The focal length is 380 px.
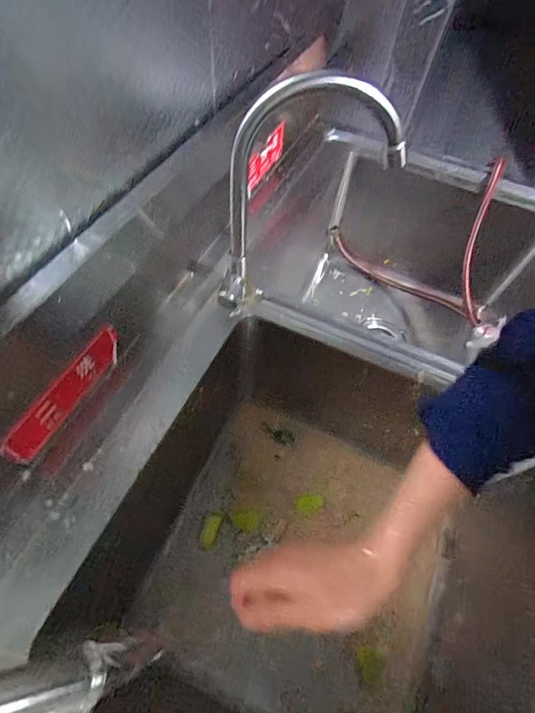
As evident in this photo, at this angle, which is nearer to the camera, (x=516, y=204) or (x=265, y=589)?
(x=265, y=589)

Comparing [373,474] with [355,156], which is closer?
[373,474]

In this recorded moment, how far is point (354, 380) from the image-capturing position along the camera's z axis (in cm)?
63.3

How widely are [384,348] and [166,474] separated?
0.372m

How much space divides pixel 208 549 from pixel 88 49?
850 mm

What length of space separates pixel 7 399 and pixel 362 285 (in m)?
0.716

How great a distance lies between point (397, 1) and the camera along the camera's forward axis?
0.467 m

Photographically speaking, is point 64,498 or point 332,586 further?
point 64,498

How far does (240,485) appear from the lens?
2.019ft

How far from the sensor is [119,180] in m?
0.848

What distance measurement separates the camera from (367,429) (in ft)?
2.123

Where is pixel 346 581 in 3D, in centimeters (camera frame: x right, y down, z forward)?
(5.7, 16.3, 28.0)

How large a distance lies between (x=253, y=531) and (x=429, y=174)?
692 mm

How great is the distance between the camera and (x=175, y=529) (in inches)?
21.97

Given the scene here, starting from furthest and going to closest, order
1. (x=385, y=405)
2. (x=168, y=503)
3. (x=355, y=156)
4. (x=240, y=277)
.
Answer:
(x=355, y=156), (x=385, y=405), (x=168, y=503), (x=240, y=277)

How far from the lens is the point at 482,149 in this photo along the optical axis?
2.510ft

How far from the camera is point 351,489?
62.6cm

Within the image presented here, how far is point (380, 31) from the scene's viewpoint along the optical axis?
0.572m

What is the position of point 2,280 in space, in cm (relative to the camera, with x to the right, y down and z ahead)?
(-21.6, -6.2, 31.0)

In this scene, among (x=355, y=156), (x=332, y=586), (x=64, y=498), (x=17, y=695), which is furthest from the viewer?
(x=355, y=156)

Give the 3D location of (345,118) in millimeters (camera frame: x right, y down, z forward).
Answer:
(143, -436, 703)

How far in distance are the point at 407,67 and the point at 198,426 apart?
77.3 cm

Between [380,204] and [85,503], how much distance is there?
736 mm
